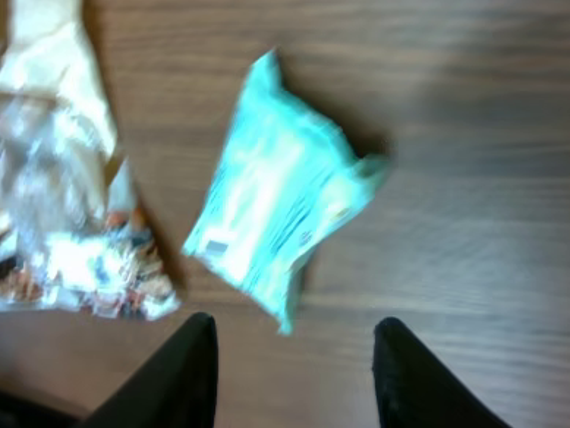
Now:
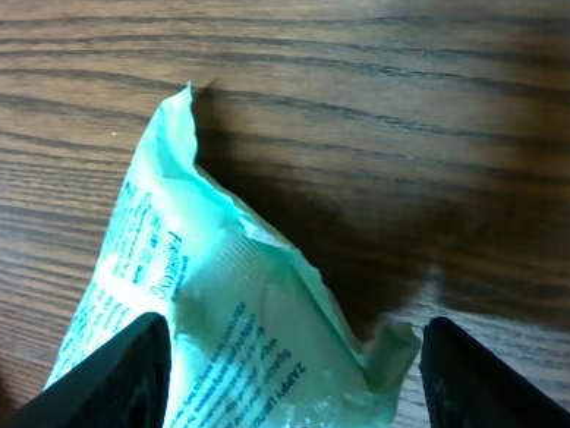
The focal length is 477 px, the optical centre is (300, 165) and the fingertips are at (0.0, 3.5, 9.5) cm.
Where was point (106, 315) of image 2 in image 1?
[234, 172]
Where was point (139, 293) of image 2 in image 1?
[251, 159]
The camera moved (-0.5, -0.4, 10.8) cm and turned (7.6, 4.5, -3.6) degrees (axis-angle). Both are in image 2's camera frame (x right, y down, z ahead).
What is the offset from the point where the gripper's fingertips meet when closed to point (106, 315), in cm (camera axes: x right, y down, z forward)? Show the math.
Same point in image 1: (234, 172)
Lens distortion: small
Corrected for the turn = (234, 172) rotated by (-7.6, -4.5, 3.6) degrees = (192, 231)
Parallax in x = 192 - 106 = 86 px
Pixels from centre = 192 - 300 = -108 px
Depth = (focal length × move right - pixels from centre × move ahead) / parallax = (477 × (-0.5) - (-108) × 10.8) / 86 = (-238.5 - (-1166.4)) / 86 = 927.9 / 86 = 10.8 cm
Right of the camera = (x - centre x) × depth / focal length = (106 - 300) × 10.8 / 477 = -4.4 cm
Down from the camera = (y - centre y) × depth / focal length = (315 - 165) × 10.8 / 477 = 3.4 cm
Offset = (right, down, depth) - fingertips = (-4.4, 3.4, 10.8) - (0.0, 3.5, 9.5) = (-4.4, -0.1, 1.3) cm
Between the fingers? maybe
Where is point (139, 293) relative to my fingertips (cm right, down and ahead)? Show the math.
Same point in image 1: (251, 159)
Lens distortion: small
Corrected for the turn = (251, 159) rotated by (-7.6, -4.5, 3.6) degrees = (211, 219)
Parallax in y = 219 - 293 = -74 px
Pixels from centre = 219 - 165 = 54 px
Depth = (focal length × move down - pixels from centre × move ahead) / parallax = (477 × (-0.4) - 54 × 10.8) / (-74) = (-190.8 - 583.2) / (-74) = -774 / (-74) = 10.5 cm
Right of the camera = (x - centre x) × depth / focal length = (139 - 300) × 10.5 / 477 = -3.5 cm
Down from the camera = (y - centre y) × depth / focal length = (293 - 165) × 10.5 / 477 = 2.8 cm
Offset = (right, down, depth) - fingertips = (-3.5, 2.8, 10.5) - (0.0, 3.5, 9.5) = (-3.5, -0.7, 1.0) cm
Between the fingers? maybe
